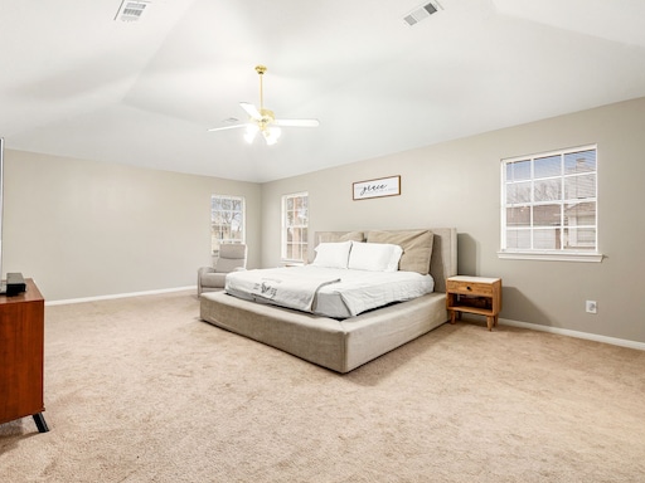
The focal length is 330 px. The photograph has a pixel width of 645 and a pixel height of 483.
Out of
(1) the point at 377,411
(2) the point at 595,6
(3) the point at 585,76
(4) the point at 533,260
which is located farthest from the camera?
(4) the point at 533,260

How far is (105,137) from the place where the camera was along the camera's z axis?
4.74 metres

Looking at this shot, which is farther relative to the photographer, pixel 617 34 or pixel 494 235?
pixel 494 235

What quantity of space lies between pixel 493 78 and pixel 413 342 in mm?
2858

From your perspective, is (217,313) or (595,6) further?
(217,313)

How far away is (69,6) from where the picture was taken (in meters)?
2.20

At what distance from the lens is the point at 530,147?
13.3 ft

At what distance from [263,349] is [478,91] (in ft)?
11.7

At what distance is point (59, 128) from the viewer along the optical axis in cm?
428

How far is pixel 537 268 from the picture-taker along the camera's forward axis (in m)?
4.02

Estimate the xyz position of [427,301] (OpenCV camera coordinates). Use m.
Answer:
(1.19, 0.69, 3.90)

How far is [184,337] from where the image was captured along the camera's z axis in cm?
342

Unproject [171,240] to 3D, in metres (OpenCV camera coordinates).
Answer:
(-2.97, -0.02, 6.16)

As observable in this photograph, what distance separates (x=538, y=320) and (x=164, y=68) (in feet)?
16.6

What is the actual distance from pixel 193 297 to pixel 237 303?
244cm

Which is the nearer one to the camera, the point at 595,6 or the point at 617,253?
the point at 595,6

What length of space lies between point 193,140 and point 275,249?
2.94 m

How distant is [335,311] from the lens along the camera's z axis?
2.96m

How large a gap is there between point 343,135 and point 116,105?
3210mm

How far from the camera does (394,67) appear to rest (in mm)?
3508

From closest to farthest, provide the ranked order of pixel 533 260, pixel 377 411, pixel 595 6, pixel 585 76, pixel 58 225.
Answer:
pixel 377 411, pixel 595 6, pixel 585 76, pixel 533 260, pixel 58 225

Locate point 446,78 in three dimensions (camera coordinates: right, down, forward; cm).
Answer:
(131, -175, 360)

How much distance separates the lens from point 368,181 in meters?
5.56
